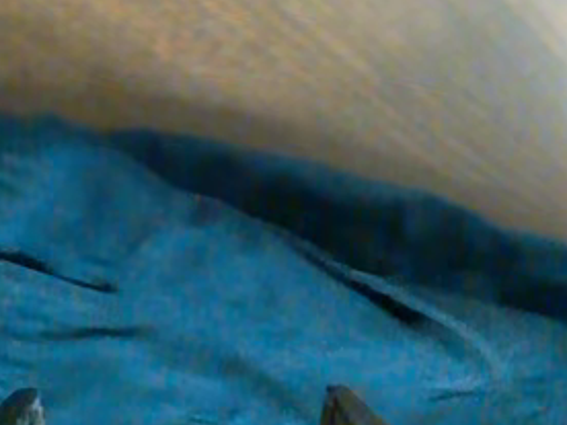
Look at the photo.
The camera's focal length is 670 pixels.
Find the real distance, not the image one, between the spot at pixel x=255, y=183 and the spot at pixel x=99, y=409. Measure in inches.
roughly 3.8 inches
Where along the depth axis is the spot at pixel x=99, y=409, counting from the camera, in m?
roughly 0.211 meters
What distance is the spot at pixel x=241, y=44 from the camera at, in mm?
roughly 242 millimeters
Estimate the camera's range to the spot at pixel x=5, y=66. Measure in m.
roughly 0.182 meters
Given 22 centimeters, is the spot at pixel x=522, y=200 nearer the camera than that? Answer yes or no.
no
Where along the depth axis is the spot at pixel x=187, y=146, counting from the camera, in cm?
roughly 22.8 centimeters
